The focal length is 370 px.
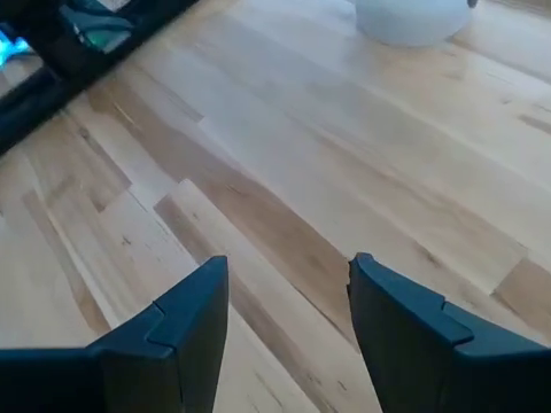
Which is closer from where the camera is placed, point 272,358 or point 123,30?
point 272,358

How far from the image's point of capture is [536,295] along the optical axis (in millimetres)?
245

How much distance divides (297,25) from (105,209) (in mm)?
290

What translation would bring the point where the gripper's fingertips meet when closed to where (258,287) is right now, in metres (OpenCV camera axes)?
(-0.018, 0.044, 0.179)

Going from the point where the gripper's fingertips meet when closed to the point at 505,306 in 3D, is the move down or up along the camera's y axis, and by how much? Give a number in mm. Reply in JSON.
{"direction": "down", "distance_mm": 46}

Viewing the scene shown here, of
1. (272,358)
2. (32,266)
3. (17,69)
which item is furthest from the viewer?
(17,69)

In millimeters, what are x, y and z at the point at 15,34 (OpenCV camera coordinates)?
(-284, -187, 389)

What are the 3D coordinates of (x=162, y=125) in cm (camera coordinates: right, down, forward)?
(-12.2, -8.7, 39.6)

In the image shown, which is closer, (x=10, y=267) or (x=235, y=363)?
(x=235, y=363)

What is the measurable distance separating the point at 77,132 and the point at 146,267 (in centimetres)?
21.3

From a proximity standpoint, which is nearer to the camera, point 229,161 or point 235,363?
point 235,363

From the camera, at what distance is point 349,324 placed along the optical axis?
0.859ft

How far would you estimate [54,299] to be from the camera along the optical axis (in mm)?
325

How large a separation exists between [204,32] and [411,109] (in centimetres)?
27.2

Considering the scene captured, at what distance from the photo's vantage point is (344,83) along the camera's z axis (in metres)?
0.366

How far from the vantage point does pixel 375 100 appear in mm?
347

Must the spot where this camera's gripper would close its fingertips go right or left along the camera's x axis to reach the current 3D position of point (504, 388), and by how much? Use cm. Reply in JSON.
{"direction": "right", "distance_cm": 2.4}

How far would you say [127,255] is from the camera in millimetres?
329

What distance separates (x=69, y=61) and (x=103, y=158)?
0.464ft

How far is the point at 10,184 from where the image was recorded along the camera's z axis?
1.345 feet

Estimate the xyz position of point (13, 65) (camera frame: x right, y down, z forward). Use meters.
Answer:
(-0.388, -0.208, 0.528)

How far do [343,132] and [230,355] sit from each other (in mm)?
211

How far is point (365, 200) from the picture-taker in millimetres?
303

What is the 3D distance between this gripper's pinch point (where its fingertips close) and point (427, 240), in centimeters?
19.8

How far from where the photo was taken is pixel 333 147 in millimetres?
333

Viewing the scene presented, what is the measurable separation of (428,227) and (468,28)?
8.46 inches

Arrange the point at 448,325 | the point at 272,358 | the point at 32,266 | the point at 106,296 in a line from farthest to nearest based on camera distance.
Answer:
the point at 32,266 > the point at 106,296 > the point at 272,358 > the point at 448,325
